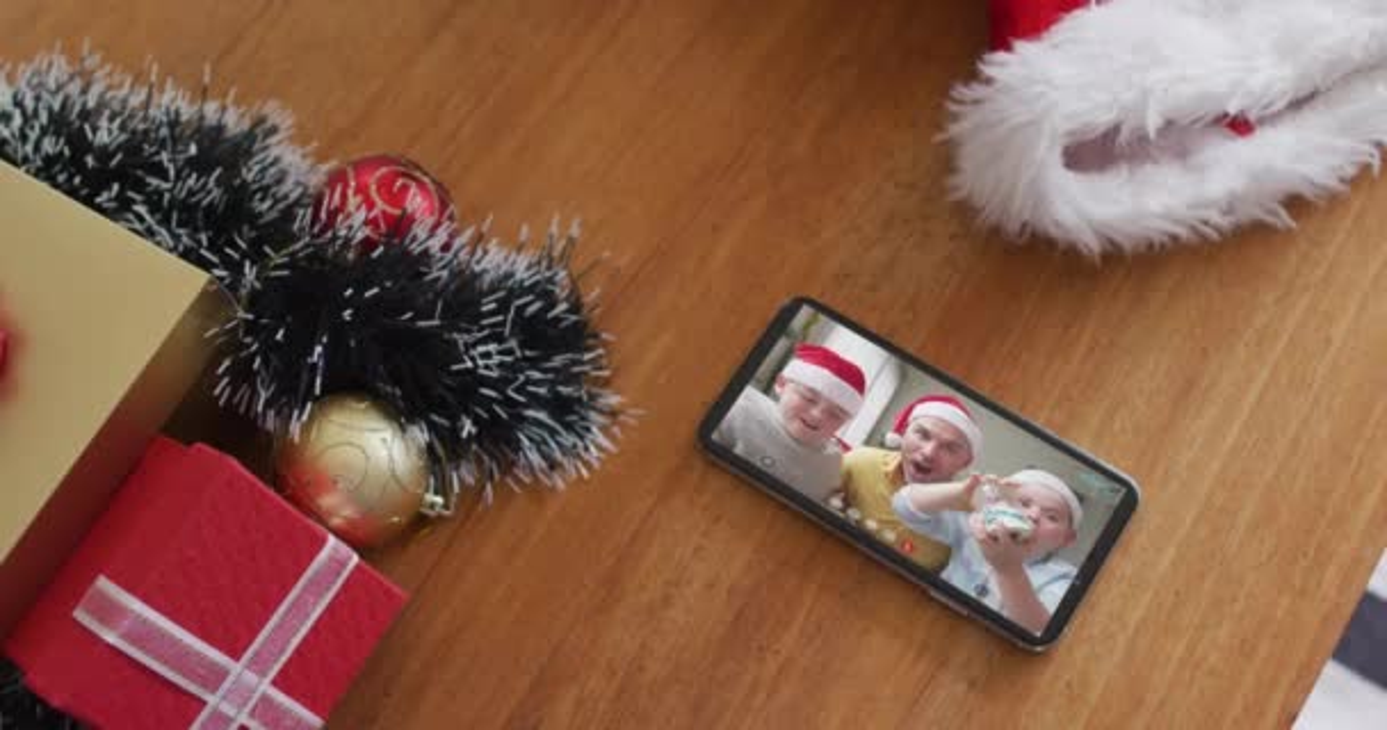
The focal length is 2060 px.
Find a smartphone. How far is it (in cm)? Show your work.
Position in the image: (922, 471)
Edge pixels: (740, 370), (1096, 576)
Apparent span = sqrt((1096 - 740)^2 + (576 - 370)^2) = 411 px
Actual span: about 16.0 cm
Distance = focal length * actual span / apparent span = 2060 * 16.0 / 411 = 80.2 cm
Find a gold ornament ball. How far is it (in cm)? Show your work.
Position in the image: (354, 468)
Edge pixels: (304, 420), (409, 521)
Apparent span = sqrt((409 - 304)^2 + (521 - 420)^2) = 146 px
Actual span: about 5.3 cm
Distance = focal length * actual span / apparent span = 2060 * 5.3 / 146 = 74.8 cm
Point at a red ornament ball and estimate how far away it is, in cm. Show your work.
Position in the image: (382, 197)
Edge pixels: (318, 195), (450, 199)
Apparent span = sqrt((450 - 318)^2 + (199 - 195)^2) = 132 px
Actual span: about 5.0 cm
Distance = focal length * actual span / apparent span = 2060 * 5.0 / 132 = 78.0 cm
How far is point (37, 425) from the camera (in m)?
0.696
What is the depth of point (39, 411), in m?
0.697
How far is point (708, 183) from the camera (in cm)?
83.4
